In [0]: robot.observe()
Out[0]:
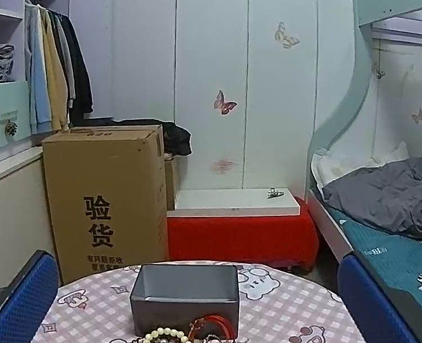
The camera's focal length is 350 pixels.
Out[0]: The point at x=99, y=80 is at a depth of 5.8 ft.
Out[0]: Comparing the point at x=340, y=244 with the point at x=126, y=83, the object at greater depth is the point at x=126, y=83.
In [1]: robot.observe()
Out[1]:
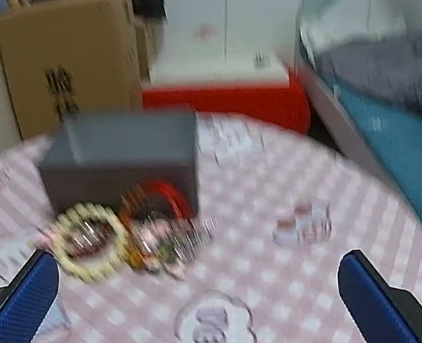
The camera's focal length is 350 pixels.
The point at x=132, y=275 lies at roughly 0.9 ft from the camera.
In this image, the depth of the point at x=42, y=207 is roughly 1.1 ft.
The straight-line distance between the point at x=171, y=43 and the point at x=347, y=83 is 3.0 ft.
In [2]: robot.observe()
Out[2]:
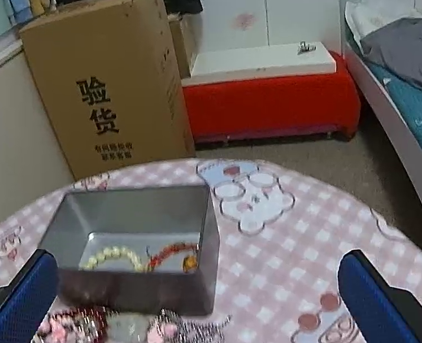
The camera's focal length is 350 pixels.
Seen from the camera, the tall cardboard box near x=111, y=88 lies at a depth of 3.6 ft.
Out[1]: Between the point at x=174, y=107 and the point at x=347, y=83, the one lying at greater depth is the point at x=174, y=107.
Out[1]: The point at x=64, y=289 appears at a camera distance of 0.8 ft.
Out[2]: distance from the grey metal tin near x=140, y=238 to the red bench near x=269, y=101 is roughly 4.0 ft
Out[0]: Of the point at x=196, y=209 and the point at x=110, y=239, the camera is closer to the point at x=110, y=239.
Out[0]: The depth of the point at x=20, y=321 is 0.3 ft.
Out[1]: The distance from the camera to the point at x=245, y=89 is 4.9 ft.
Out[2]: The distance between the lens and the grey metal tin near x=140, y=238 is 1.1 ft.
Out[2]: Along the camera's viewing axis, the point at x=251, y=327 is 0.9 ft out.
